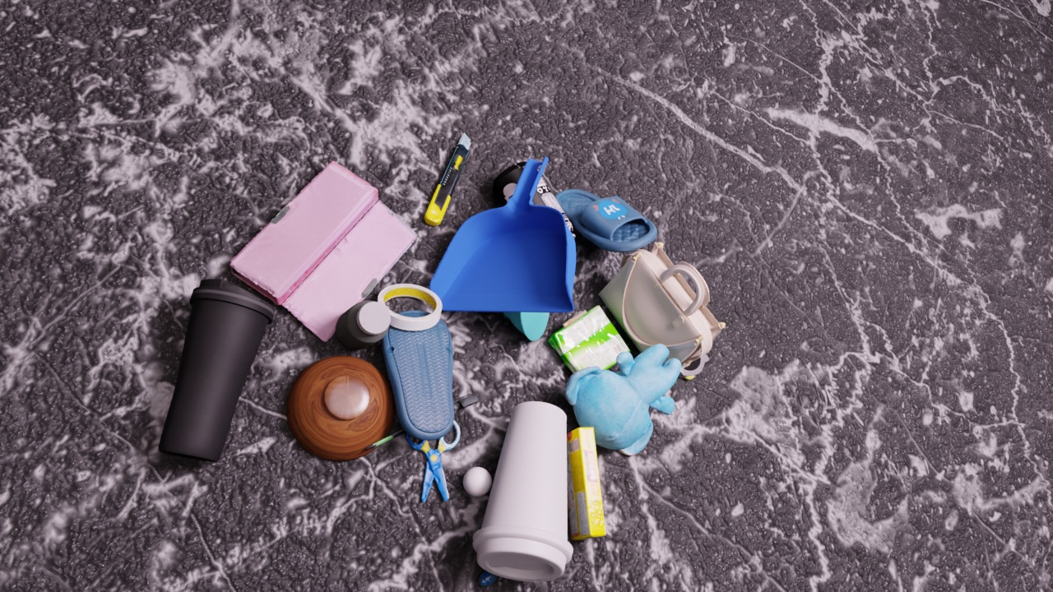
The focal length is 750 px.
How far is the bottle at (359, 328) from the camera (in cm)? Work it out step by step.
Edges: (336, 325), (389, 325)
True size parallel to the image plane ≈ 7.4 cm
Apparent size = 389 - 336 = 53 px
Distance = focal length × true size / apparent size = 750 × 7.4 / 53 = 104.7 cm
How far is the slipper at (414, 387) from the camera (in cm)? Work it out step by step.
Edges: (415, 331), (431, 439)
True size parallel to the image plane ≈ 15.5 cm
Apparent size = √((431 - 415)² + (439 - 331)²) = 109 px
Distance = focal length × true size / apparent size = 750 × 15.5 / 109 = 106.7 cm
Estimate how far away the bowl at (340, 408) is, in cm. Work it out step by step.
Edges: (286, 408), (393, 408)
True size parallel to the image plane ≈ 14.4 cm
Apparent size = 393 - 286 = 107 px
Distance = focal length × true size / apparent size = 750 × 14.4 / 107 = 100.9 cm
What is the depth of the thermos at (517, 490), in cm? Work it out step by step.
Edges: (517, 404), (525, 581)
True size parallel to the image plane ≈ 24.3 cm
Apparent size = √((525 - 517)² + (581 - 404)²) = 177 px
Distance = focal length × true size / apparent size = 750 × 24.3 / 177 = 103.0 cm
